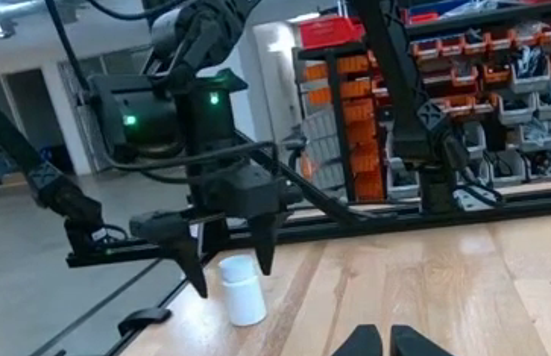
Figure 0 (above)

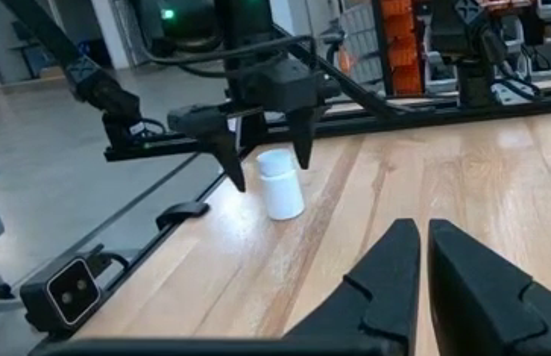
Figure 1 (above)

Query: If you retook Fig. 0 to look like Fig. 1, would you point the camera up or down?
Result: down
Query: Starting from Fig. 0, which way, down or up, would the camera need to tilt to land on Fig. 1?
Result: down
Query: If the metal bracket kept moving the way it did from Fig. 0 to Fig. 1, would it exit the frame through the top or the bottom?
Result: the top
